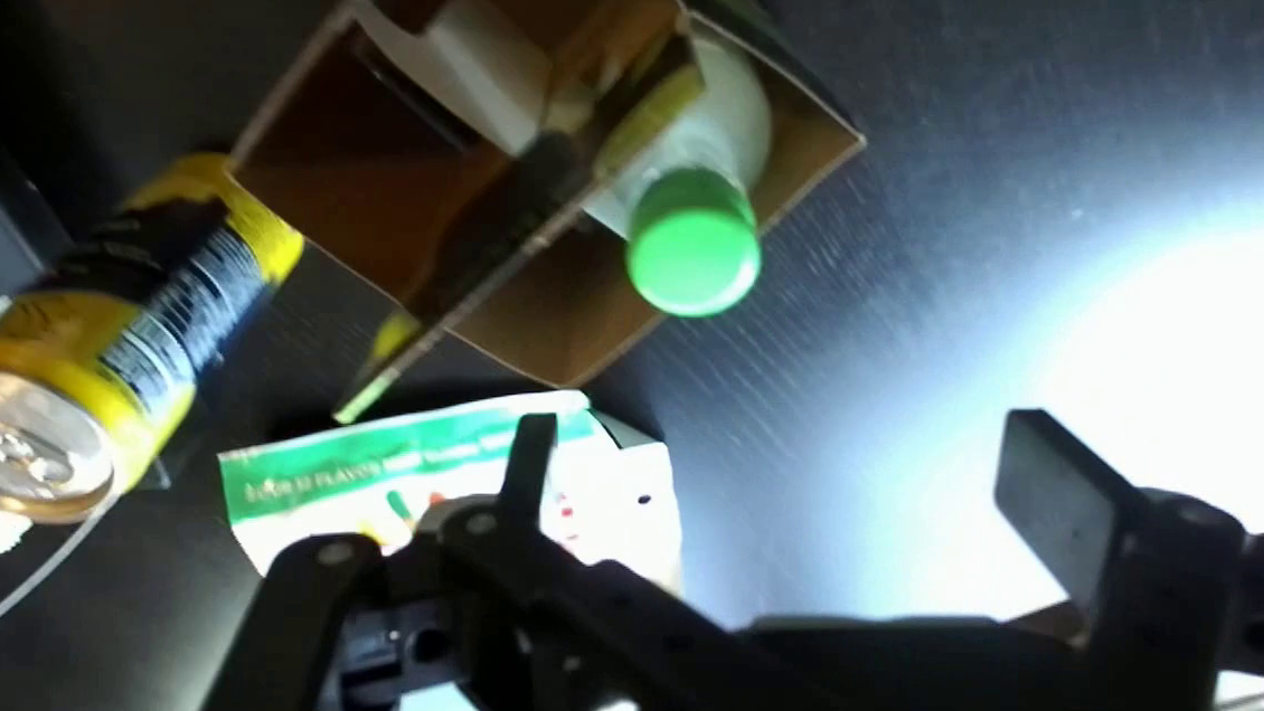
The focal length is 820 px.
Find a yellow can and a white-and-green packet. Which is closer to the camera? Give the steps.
Yellow can: pixel (76, 385), depth ~ 21.0 cm
White-and-green packet: pixel (413, 473), depth ~ 39.5 cm
Depths: 21.0 < 39.5
Closer to the camera: yellow can
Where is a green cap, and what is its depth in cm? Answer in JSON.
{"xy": [692, 245], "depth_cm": 16.0}
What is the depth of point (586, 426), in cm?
39.6
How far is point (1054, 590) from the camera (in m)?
0.484
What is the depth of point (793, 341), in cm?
37.9
